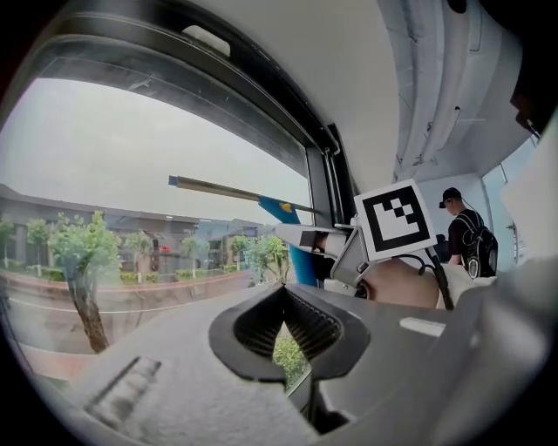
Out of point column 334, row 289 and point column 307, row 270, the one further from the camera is point column 307, row 270.
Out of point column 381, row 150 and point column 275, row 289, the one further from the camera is point column 381, row 150.
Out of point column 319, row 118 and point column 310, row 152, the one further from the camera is point column 310, row 152.
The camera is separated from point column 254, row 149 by 10.0 in.
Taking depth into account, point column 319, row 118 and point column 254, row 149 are 6.9 in apart.
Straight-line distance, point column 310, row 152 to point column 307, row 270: 15.3 in.
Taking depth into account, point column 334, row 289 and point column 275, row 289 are 3.2 in apart.
